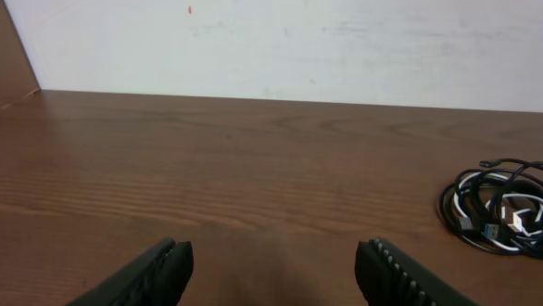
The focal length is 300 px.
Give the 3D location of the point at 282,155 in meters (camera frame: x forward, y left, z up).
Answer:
(0.445, -0.016, -0.003)

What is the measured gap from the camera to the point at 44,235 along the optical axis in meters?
0.312

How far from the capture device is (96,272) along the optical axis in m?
0.277

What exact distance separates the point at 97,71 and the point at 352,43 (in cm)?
50.8

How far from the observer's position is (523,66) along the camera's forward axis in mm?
530

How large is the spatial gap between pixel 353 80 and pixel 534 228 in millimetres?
364

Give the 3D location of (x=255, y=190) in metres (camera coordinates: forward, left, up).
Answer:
(0.377, 0.020, -0.047)

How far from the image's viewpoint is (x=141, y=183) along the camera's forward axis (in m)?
0.387

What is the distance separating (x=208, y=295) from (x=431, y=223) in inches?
9.70

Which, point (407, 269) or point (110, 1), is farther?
point (110, 1)

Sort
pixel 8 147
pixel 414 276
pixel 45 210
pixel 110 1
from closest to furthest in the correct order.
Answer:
pixel 414 276, pixel 45 210, pixel 8 147, pixel 110 1

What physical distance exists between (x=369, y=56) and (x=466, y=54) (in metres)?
0.171

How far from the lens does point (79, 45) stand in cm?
58.8

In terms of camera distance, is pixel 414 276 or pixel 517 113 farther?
pixel 517 113

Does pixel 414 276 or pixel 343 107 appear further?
pixel 343 107

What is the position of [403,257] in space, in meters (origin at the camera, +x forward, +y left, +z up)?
(0.078, -0.034, -0.027)

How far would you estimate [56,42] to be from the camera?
0.588m

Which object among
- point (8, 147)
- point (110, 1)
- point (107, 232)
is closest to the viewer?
point (107, 232)

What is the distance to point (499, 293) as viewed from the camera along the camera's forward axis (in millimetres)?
262

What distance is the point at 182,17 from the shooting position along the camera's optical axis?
1.772ft

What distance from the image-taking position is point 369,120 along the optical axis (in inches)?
21.26

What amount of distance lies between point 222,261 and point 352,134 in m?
0.304

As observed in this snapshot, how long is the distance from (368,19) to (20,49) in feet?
2.213
